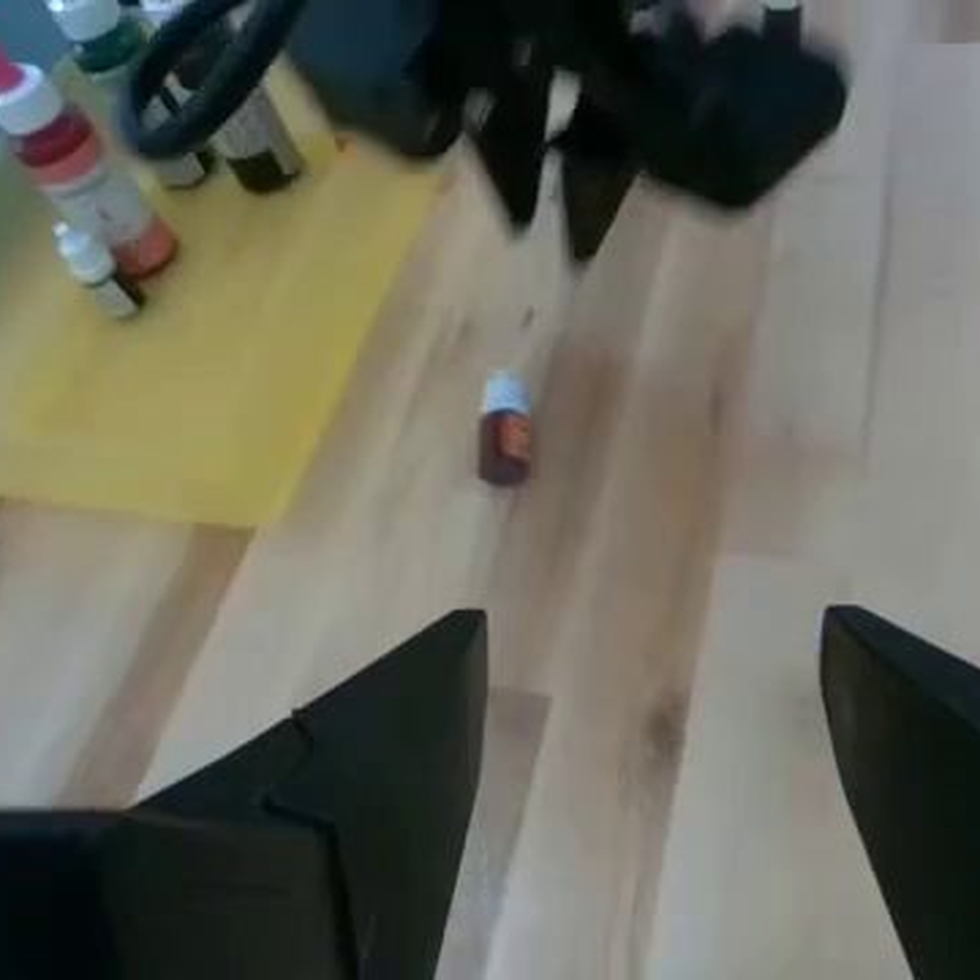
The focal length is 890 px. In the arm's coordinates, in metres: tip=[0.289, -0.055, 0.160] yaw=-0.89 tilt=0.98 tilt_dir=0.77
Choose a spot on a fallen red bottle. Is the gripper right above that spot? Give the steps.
Fallen red bottle: at (502, 431)
Going straight down, the gripper lands at: (697, 917)
Offset right in the picture ≈ -0.058 m
Offset up in the picture ≈ 0.163 m
Picture right, in the arm's axes = (cos(yaw), sin(yaw)) = (cos(-0.89), sin(-0.89)) = (0.629, -0.777)
Picture up, in the arm's axes = (-sin(yaw), cos(yaw)) = (0.777, 0.629)
Move = offset right * picture right + offset up * picture up = -0.058 * (0.629, -0.777) + 0.163 * (0.777, 0.629) = (0.090, 0.148) m
New position = tip + move = (0.289, -0.055) + (0.090, 0.148) = (0.379, 0.093) m
Length of the move = sqrt(0.090^2 + 0.148^2) = 0.173 m
Lined up (within 0.02 m)? 0.173 >= 0.02, so no
